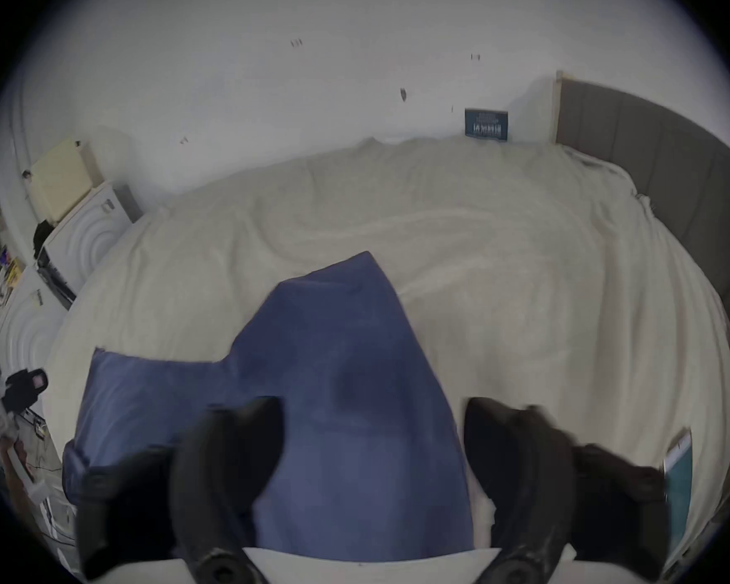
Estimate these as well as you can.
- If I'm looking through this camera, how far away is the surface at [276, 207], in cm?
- Maybe 44.3 cm.
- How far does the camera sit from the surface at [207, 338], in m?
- About 0.248 m.
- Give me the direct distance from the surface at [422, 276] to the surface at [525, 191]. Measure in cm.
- My estimate is 30.1 cm.
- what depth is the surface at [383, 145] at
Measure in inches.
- Around 26.6 in.
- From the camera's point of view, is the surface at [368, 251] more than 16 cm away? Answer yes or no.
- yes
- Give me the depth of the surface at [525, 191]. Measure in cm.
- It's about 34.3 cm away.
